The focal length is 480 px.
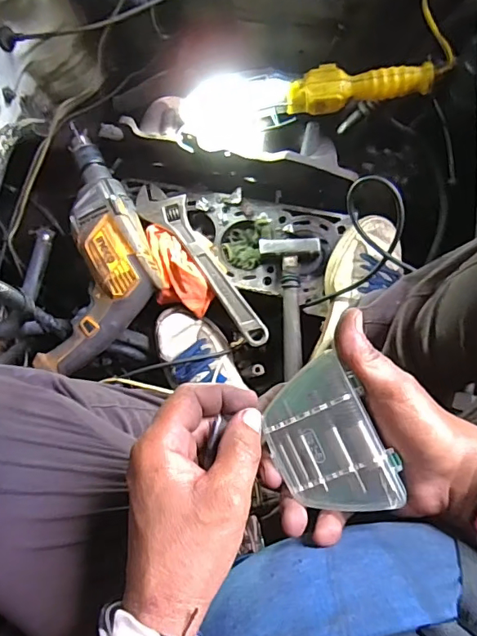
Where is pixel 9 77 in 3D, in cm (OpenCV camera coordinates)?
(-32.1, -33.7, 67.4)

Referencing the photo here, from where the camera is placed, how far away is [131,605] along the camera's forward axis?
0.24 m

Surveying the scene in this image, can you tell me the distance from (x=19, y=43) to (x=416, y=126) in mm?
579

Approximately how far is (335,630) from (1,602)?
0.23 meters

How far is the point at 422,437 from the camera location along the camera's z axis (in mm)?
285

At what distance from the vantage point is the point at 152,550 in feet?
0.80

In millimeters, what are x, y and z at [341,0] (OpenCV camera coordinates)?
(149, -463, 702)

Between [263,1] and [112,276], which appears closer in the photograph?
[112,276]

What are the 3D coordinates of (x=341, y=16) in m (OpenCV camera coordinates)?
(0.154, -0.448, 0.717)

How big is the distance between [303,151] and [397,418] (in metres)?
0.47

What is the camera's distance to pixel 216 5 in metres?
0.77

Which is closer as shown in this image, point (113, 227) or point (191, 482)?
point (191, 482)

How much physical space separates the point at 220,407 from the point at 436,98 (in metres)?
0.55

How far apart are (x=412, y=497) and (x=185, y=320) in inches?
17.69

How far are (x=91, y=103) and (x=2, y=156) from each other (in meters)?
0.21

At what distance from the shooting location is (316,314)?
65.1cm

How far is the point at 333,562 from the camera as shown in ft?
0.92

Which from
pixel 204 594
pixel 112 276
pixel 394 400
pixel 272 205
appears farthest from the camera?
pixel 272 205

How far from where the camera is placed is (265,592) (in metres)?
0.28

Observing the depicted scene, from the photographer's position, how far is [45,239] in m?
0.72

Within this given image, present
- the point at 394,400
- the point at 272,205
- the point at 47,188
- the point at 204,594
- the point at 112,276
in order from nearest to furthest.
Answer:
the point at 204,594 < the point at 394,400 < the point at 112,276 < the point at 272,205 < the point at 47,188

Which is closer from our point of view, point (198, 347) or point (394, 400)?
point (394, 400)

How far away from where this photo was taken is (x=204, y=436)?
0.988ft
